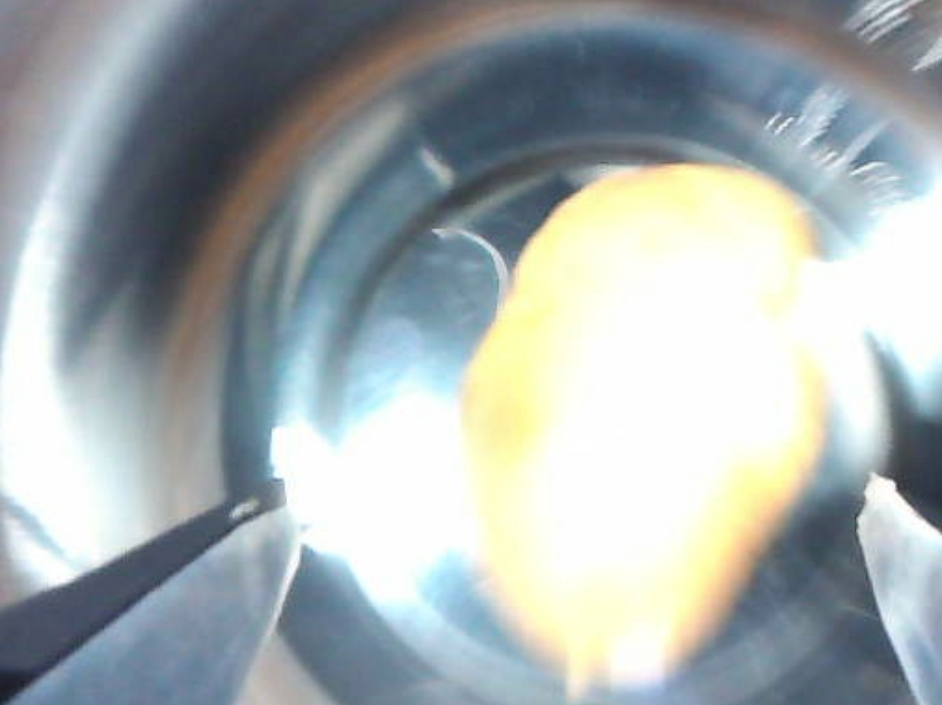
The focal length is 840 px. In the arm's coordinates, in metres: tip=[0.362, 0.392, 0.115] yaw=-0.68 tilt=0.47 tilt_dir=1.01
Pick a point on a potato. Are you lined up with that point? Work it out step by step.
Potato: pixel (641, 432)
Where the gripper would land: (579, 498)
Offset right in the picture ≈ 0.010 m
Offset up in the picture ≈ 0.010 m
Picture right, in the arm's axes = (cos(yaw), sin(yaw)) = (cos(-0.68), sin(-0.68)) = (0.778, -0.629)
Picture up, in the arm's axes = (-sin(yaw), cos(yaw)) = (0.629, 0.778)
Move = offset right × picture right + offset up × picture up = 0.010 × (0.778, -0.629) + 0.010 × (0.629, 0.778) = (0.014, 0.001) m
New position = tip + move = (0.362, 0.392) + (0.014, 0.001) = (0.376, 0.393) m
Distance to move = √(0.014² + 0.001²) = 0.014 m
Lined up (within 0.02 m)? 0.014 < 0.02, so yes
